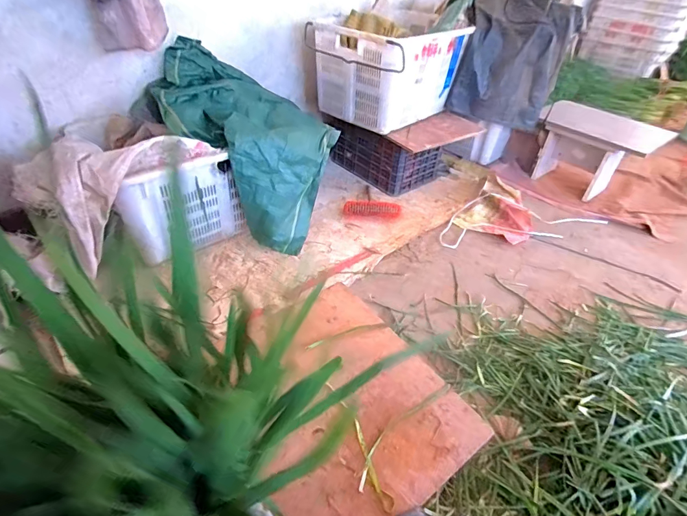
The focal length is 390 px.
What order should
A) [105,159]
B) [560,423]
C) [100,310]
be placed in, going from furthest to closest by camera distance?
[100,310] → [105,159] → [560,423]

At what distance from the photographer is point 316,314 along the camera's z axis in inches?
28.53

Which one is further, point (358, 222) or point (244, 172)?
point (358, 222)

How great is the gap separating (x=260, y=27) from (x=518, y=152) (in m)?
1.28

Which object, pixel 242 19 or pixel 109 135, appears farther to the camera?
pixel 242 19

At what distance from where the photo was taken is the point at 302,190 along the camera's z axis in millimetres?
1299

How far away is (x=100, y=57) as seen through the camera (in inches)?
47.11

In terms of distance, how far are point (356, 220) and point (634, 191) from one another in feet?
4.03

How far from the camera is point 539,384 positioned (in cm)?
96.2

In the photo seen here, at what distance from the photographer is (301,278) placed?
124.1 cm

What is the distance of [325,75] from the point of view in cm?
150.6

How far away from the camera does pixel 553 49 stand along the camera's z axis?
147.2cm

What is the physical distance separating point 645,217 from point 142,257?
184.6 cm

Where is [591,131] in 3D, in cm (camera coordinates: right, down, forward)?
(101.5, -51.9, 157.9)

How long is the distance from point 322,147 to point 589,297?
1.01 metres

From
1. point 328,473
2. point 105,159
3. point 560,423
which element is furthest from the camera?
point 105,159

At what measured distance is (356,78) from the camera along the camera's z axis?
143.4cm

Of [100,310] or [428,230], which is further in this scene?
[428,230]

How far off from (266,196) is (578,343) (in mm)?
1018

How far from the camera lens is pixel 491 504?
768 millimetres

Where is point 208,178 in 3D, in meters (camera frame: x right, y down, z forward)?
(-0.410, -0.241, 1.169)

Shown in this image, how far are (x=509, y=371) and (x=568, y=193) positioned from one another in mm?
1057

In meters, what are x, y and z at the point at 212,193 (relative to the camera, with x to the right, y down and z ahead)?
(-0.408, -0.202, 1.205)
